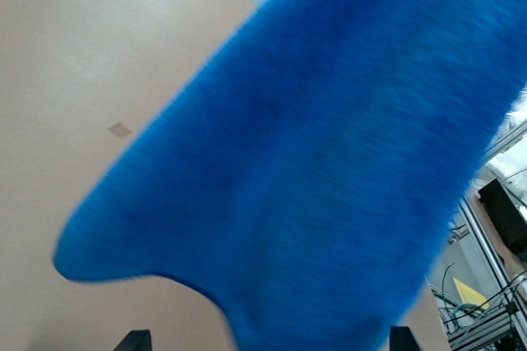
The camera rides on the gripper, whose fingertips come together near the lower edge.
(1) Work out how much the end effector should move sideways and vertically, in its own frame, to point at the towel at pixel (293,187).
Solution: Right: 0.8cm and up: 6.0cm.
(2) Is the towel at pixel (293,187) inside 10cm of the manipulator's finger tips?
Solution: Yes.
